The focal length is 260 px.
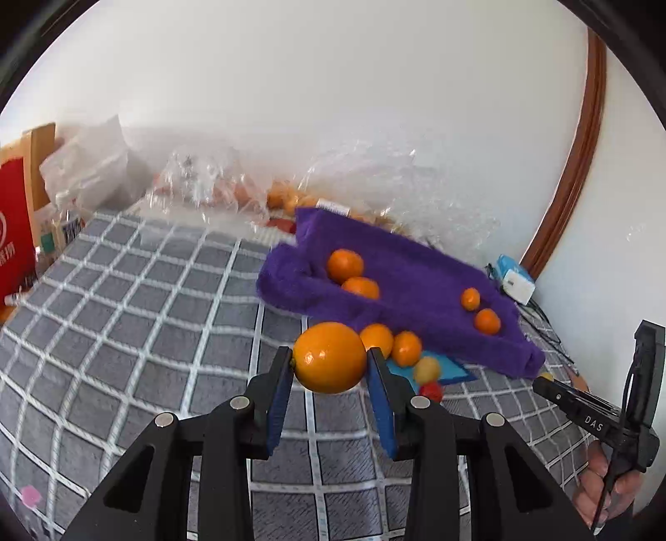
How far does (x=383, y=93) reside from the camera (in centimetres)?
39.0

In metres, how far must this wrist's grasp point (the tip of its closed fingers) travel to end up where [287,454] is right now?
0.072

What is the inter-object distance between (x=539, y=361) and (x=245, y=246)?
1.417 ft

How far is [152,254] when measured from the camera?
228 mm

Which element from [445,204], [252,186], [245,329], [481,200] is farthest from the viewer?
[481,200]

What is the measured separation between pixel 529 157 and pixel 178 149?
0.794m

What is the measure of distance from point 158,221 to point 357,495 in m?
0.339

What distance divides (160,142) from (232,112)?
0.177 meters

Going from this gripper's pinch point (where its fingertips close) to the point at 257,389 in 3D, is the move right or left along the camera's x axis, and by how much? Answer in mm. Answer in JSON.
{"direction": "left", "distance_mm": 25}

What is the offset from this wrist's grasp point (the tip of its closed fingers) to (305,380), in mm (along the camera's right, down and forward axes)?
(-10, 6, -23)

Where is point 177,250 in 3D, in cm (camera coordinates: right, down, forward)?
(-16.7, -4.2, 24.6)

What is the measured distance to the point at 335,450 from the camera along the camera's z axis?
145 millimetres

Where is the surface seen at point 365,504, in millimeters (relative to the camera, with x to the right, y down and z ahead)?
(22, 131, 114)

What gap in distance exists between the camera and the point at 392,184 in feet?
1.524

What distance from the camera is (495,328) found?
0.297 meters

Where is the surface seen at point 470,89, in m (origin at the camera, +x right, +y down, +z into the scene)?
(0.311, -0.440, 0.370)

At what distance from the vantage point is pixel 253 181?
1.205 feet

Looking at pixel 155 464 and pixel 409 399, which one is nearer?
pixel 155 464

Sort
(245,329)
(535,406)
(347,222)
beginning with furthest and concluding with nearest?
(347,222)
(535,406)
(245,329)

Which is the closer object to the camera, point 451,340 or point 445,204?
point 451,340

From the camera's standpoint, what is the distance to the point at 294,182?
0.434 m

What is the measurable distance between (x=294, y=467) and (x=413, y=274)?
324 mm

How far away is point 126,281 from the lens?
189 mm

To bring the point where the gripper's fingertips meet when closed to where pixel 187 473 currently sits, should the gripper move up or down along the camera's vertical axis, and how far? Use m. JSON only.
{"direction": "down", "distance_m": 0.022}

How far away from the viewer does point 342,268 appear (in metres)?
0.274

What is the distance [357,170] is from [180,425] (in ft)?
1.555

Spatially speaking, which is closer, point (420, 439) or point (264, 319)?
point (420, 439)
